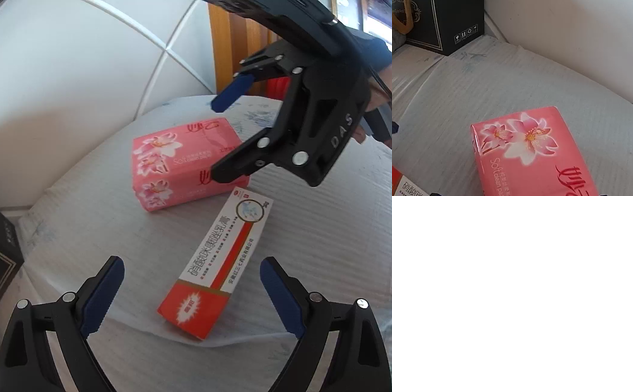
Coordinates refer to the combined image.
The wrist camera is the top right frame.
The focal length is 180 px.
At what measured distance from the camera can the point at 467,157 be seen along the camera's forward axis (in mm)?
188

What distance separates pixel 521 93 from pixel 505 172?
14.7 cm

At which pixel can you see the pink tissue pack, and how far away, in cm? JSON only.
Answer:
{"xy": [532, 177], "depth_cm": 12.4}

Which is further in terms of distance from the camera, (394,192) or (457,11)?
(457,11)

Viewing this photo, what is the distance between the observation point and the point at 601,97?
27.5 cm

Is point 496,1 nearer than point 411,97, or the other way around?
point 411,97

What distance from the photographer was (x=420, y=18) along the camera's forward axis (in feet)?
0.934

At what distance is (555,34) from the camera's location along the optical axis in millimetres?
310

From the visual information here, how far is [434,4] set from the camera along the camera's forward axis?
251mm

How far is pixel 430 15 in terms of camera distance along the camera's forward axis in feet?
0.886

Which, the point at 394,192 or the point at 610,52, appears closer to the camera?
the point at 394,192

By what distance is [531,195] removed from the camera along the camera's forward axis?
114 millimetres

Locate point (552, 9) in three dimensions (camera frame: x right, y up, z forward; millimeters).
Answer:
(65, 156, 285)

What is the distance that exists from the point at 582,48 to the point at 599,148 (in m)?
0.176

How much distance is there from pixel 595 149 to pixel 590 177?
3.42 inches

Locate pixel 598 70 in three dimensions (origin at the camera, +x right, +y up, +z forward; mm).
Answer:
(151, 57, 300)

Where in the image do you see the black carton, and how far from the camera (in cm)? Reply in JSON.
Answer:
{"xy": [446, 1], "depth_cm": 25.9}

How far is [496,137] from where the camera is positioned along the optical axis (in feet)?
0.493
